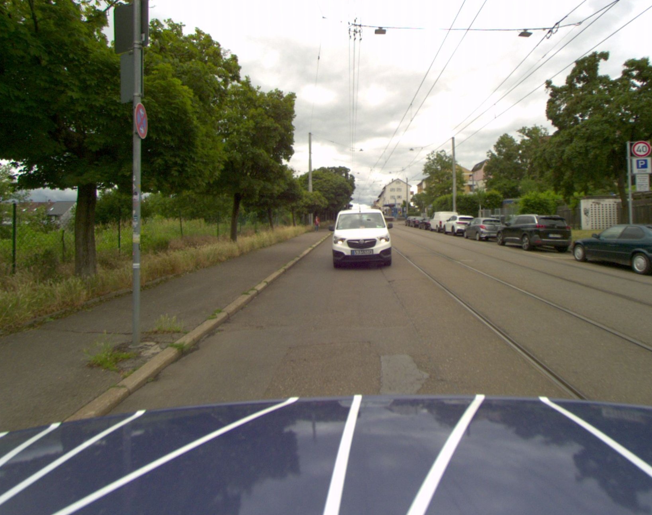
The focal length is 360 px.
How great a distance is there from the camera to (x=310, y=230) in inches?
1382

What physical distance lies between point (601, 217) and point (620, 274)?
1698 cm

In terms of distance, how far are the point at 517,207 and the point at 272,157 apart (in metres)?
24.6

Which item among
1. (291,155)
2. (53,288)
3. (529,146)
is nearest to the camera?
(53,288)

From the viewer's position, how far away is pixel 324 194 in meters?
42.1

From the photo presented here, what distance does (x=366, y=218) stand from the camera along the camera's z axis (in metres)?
12.9

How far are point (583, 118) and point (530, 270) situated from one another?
9.14 metres

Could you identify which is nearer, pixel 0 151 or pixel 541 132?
pixel 0 151

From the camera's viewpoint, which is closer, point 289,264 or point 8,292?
point 8,292

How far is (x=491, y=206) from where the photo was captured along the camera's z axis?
3830cm

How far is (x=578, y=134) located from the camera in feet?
48.2

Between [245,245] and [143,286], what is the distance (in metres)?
7.47

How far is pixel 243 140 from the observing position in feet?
37.1

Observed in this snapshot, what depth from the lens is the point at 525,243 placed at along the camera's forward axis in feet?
51.7

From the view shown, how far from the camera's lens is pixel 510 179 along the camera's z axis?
60.7 m

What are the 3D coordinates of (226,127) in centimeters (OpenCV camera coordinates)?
(-318, -420, 1160)

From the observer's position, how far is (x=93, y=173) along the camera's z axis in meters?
7.04

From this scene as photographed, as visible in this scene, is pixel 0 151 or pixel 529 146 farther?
pixel 529 146

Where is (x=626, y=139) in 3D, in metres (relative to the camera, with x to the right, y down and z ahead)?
(13.90, -5.38, 14.99)

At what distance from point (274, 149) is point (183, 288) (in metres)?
5.59

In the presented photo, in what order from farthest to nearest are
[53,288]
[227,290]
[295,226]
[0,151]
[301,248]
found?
[295,226] → [301,248] → [227,290] → [53,288] → [0,151]

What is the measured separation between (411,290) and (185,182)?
547cm

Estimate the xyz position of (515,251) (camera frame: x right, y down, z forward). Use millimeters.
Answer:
(10028, -303, 18329)
